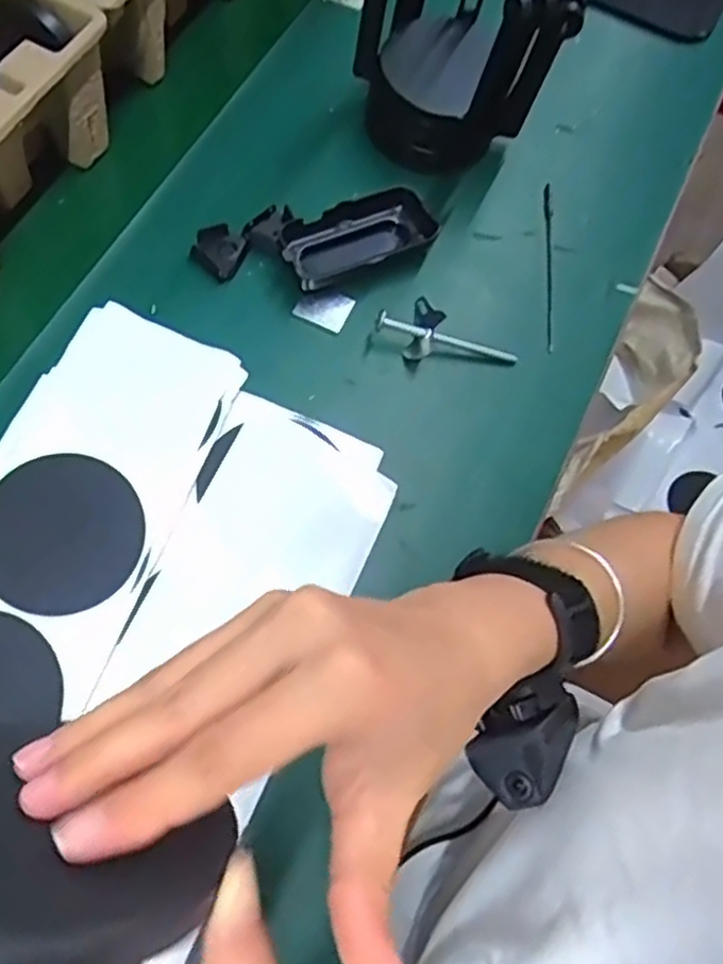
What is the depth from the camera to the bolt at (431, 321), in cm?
51.3
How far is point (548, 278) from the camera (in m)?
0.544
